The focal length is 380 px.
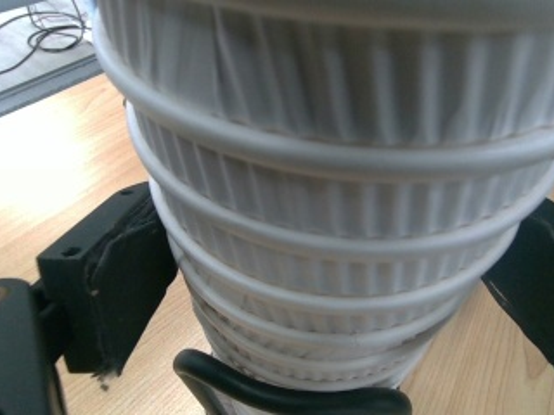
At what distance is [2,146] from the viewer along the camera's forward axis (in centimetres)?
36.2

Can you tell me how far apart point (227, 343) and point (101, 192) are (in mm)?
278

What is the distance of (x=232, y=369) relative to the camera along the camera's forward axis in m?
0.087

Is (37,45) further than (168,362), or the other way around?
(37,45)

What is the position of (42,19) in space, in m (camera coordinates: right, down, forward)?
(-1.168, -0.940, 1.944)

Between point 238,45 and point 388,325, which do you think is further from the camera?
point 388,325

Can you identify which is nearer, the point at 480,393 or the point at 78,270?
the point at 78,270

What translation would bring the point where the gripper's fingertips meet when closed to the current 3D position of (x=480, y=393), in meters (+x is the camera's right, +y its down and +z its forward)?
(0.101, 0.106, 0.099)

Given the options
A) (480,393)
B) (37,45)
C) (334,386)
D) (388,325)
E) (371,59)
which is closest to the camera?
(371,59)

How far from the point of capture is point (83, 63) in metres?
1.714

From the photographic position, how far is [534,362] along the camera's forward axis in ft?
0.721

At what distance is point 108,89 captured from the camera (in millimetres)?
426

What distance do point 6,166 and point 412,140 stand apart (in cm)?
39.7

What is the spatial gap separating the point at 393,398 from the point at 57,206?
306 mm

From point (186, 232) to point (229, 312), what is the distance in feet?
0.054

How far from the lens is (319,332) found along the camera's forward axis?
6.1cm

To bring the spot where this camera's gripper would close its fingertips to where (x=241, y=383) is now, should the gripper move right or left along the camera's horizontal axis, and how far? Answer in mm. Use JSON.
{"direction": "left", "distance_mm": 25}

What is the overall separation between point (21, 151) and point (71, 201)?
9.2 cm

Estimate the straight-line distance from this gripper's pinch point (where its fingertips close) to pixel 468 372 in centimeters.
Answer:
17.4

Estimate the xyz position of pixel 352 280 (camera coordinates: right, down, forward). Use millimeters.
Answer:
(10, 10, 48)

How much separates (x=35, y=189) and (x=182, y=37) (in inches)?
13.68

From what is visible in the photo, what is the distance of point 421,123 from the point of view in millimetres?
33

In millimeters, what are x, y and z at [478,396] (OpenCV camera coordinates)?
(117, 110, 208)

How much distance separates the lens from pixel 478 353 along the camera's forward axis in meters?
0.225

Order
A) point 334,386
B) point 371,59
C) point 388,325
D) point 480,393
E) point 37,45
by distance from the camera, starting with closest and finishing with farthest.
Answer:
point 371,59 → point 388,325 → point 334,386 → point 480,393 → point 37,45

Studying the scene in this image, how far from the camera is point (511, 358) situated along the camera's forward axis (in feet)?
0.728

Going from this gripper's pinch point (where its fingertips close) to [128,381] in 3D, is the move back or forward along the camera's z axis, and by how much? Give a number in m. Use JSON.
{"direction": "forward", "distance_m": 0.110}
